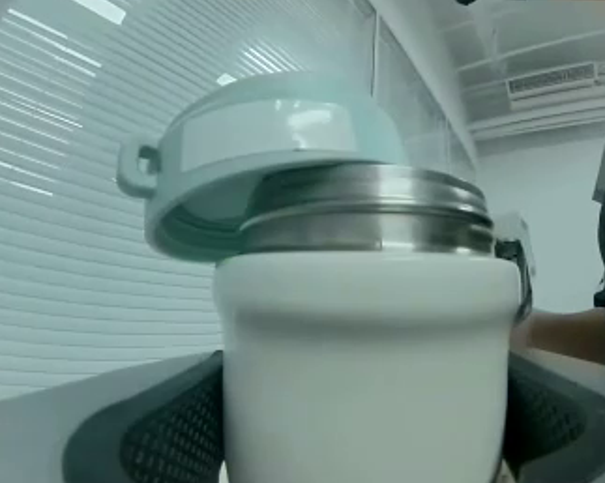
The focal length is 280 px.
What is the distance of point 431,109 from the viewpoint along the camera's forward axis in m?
1.635

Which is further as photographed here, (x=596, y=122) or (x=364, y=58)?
(x=596, y=122)

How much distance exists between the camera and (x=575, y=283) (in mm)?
1838

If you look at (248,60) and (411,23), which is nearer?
(248,60)

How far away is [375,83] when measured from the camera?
3.549 feet

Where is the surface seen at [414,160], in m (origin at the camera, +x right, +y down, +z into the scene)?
(0.574, -0.423, 1.343)

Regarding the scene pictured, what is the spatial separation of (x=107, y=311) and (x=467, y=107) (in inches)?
134.30

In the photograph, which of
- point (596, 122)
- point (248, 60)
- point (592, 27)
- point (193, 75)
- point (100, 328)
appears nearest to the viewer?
point (100, 328)

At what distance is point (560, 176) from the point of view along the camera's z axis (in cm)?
208.9

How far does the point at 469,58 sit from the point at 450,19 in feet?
1.674

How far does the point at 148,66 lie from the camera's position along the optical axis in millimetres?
472

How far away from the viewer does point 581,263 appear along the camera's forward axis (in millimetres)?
1830

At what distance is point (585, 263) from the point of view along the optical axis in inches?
71.10

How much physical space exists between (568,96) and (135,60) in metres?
3.213

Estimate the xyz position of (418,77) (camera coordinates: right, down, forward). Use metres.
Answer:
(0.703, -1.039, 1.505)

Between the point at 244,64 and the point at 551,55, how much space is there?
2927mm

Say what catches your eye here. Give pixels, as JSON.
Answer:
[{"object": "bottle", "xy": [360, 435]}]

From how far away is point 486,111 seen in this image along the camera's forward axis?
98.66 inches
